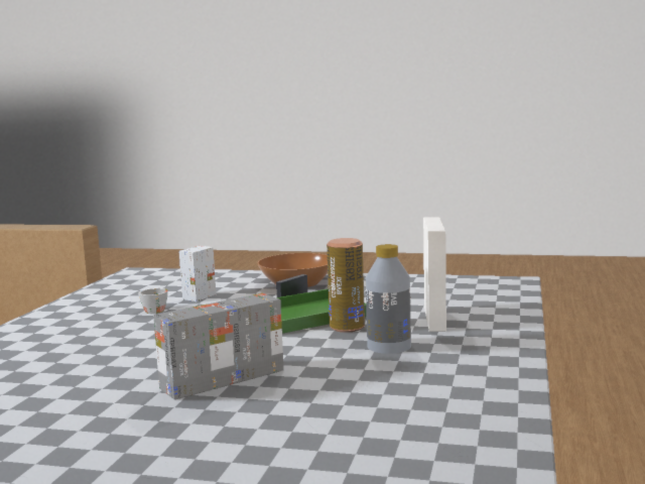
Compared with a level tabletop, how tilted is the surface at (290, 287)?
90°.
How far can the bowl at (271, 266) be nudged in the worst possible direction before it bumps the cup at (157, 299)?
7.4 inches.
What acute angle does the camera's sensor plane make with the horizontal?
79°.
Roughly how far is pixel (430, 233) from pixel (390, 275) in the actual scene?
4.5 inches.
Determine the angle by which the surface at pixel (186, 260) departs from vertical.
0°.
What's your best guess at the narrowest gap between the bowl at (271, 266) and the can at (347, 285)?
8.0 inches.
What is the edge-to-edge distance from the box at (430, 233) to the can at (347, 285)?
3.7 inches.
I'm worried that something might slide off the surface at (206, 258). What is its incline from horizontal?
90°.
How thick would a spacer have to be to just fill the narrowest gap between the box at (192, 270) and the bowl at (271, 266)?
3.4 inches.
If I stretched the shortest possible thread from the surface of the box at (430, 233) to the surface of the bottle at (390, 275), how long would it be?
2.2 inches.
